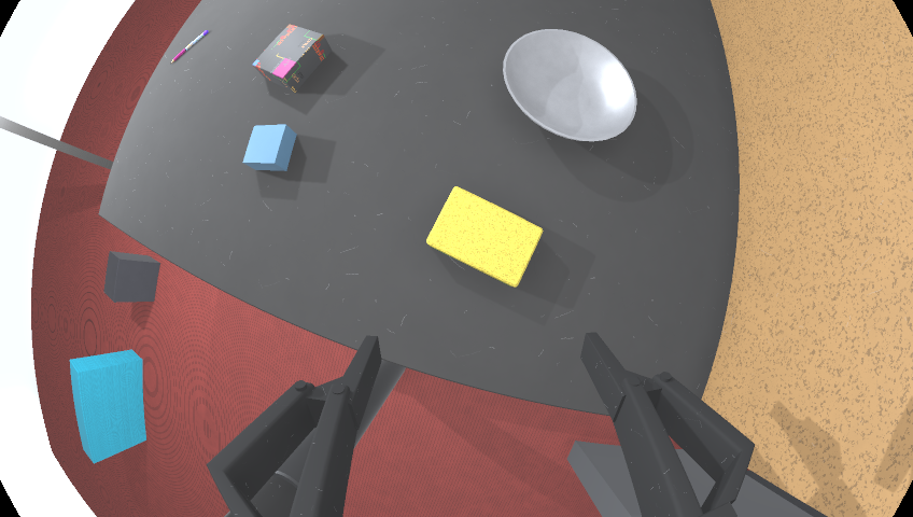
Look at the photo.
**Question:** Along the gripper's forward direction, how far do the fingertips have left to the block located at 270,148?
Options: 39.5 centimeters | 23.1 centimeters | 67.7 centimeters | 116.0 centimeters
**Answer:** 23.1 centimeters

**Question:** What is the two-direction offset between the gripper axis and the block located at 270,148?
Options: left 24.0 centimeters, up 10.2 centimeters | right 24.0 centimeters, up 10.2 centimeters | right 24.0 centimeters, down 10.2 centimeters | left 24.0 centimeters, down 10.2 centimeters
**Answer:** left 24.0 centimeters, up 10.2 centimeters

**Question:** which direction should the robot hand go, and how much, to face the bowl located at 570,85 straight on
Options: left 13.2 centimeters, up 17.8 centimeters | right 13.2 centimeters, down 17.8 centimeters | left 13.2 centimeters, down 17.8 centimeters | right 13.2 centimeters, up 17.8 centimeters
**Answer:** right 13.2 centimeters, up 17.8 centimeters

